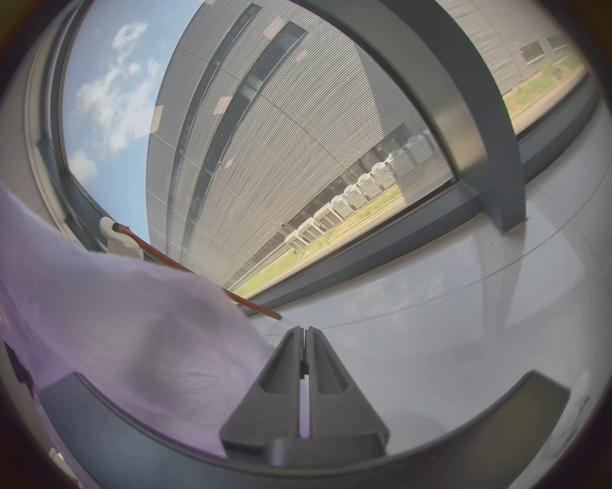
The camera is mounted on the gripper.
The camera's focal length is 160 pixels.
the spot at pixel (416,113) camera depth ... 23.2 cm
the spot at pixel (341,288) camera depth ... 49.1 cm
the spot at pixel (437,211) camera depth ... 29.7 cm
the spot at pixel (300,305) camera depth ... 61.4 cm
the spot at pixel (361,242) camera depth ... 46.3 cm
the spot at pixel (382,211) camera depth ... 40.7 cm
